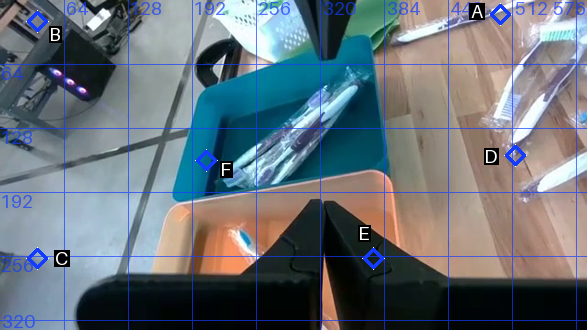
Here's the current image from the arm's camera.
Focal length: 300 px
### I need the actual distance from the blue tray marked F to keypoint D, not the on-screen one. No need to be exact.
Around 14 inches.

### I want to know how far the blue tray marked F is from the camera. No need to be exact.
17 inches or so.

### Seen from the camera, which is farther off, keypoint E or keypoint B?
The farther one is keypoint B.

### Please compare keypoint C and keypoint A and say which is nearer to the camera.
The nearer one is keypoint A.

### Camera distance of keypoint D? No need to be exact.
Its depth is about 11 inches.

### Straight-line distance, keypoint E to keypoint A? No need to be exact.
Around 17 inches, point to point.

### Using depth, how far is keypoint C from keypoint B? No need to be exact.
I get 100 inches.

